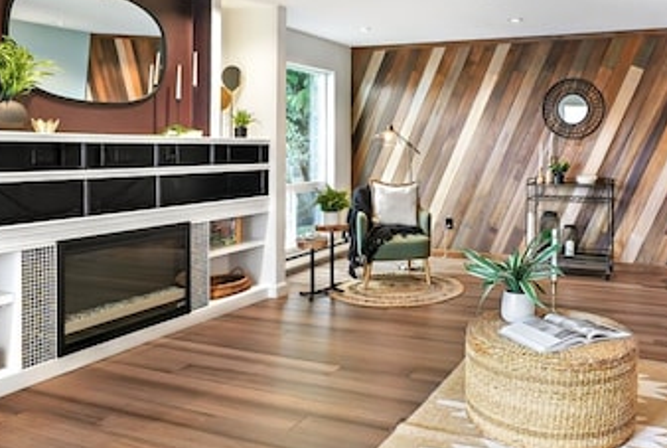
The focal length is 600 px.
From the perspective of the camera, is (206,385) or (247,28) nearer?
(206,385)

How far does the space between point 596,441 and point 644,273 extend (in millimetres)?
3959

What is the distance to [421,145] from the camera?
23.7 feet

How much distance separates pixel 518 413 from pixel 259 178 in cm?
328

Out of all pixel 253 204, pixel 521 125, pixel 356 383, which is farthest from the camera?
pixel 521 125

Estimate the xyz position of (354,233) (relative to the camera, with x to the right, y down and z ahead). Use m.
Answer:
(0.23, 0.08, 5.48)

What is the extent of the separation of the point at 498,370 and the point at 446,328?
5.85ft

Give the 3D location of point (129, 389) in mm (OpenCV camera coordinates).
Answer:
(-1034, 862, 3502)

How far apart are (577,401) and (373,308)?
2.57 m

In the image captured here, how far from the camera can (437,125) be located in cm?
710

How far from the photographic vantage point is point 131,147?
4.11 meters

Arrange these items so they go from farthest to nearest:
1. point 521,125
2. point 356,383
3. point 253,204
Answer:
1. point 521,125
2. point 253,204
3. point 356,383

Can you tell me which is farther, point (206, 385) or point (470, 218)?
point (470, 218)

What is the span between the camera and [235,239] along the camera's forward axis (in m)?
5.30

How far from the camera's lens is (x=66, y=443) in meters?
2.93

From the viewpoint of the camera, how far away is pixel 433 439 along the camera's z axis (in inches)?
104

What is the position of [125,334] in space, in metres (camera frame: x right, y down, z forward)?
(-1.26, 0.68, 4.17)

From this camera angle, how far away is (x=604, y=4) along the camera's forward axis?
4.75 metres

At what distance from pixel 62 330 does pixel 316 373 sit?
1.47 m

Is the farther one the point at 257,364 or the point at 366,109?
the point at 366,109

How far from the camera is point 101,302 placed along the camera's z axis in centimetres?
412

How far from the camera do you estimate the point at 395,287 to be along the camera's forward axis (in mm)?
5516

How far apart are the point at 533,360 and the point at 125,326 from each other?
2.78 m
